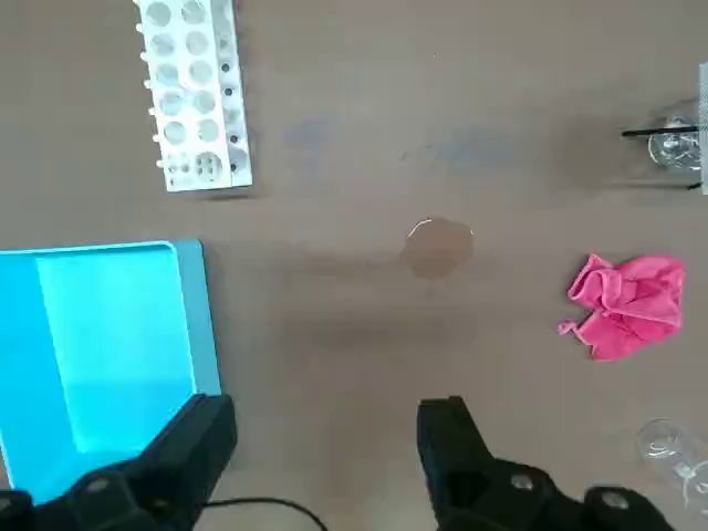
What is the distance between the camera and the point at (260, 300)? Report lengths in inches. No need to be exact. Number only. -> 23
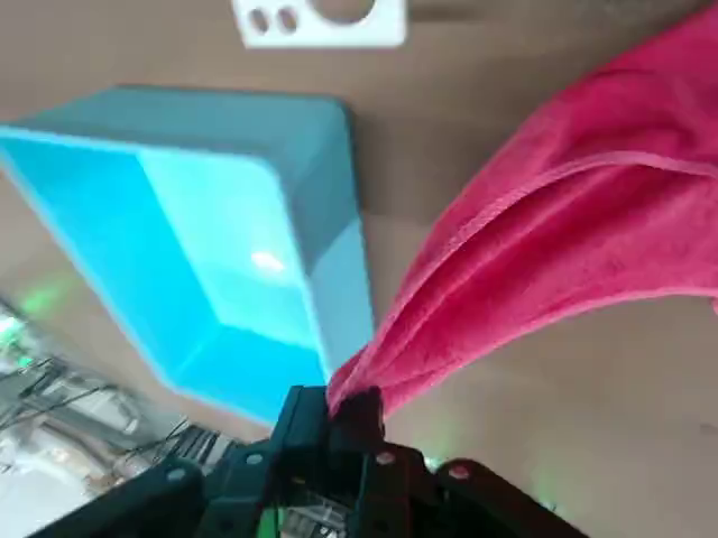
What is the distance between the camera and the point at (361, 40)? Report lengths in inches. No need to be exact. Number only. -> 6
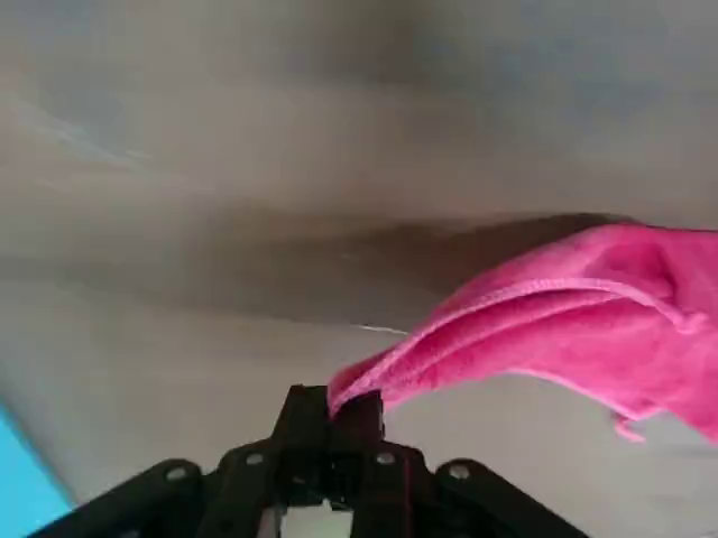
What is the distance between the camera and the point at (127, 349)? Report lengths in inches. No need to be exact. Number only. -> 11
